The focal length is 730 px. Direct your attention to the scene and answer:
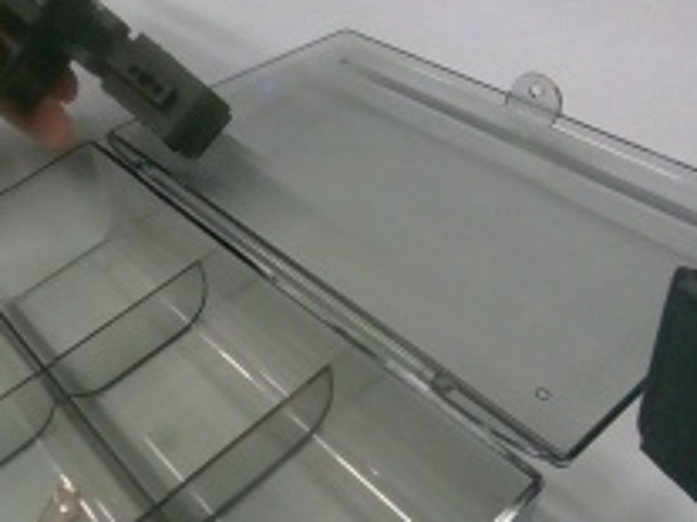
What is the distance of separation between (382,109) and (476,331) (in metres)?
0.12

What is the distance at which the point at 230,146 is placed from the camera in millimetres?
312

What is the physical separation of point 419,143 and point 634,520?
162 millimetres

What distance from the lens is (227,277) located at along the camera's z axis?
222 millimetres

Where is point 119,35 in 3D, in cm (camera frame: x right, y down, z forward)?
(-7.5, -7.4, 23.1)

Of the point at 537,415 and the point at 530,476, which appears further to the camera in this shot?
the point at 537,415

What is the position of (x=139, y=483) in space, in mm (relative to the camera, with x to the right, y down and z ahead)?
(-59, 63, 199)

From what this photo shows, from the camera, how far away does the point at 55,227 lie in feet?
0.82

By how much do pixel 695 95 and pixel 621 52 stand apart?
0.131 ft

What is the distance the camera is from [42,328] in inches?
9.66

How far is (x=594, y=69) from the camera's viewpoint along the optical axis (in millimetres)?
334

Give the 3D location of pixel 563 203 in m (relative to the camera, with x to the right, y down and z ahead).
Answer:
(0.074, -0.020, 0.278)

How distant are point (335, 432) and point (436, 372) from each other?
0.05 meters

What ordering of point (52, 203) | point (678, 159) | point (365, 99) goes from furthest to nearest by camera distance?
point (365, 99), point (678, 159), point (52, 203)

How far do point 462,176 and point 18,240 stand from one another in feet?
0.55

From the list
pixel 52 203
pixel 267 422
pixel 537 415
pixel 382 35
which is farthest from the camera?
pixel 382 35

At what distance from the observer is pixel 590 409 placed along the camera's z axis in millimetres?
220

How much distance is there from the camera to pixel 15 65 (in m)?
0.24

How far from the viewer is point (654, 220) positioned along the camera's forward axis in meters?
0.27

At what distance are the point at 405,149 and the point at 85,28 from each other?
136 millimetres

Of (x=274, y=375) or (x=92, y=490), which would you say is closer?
(x=92, y=490)

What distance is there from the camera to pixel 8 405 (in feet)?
0.65

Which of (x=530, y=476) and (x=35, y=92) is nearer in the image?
(x=530, y=476)
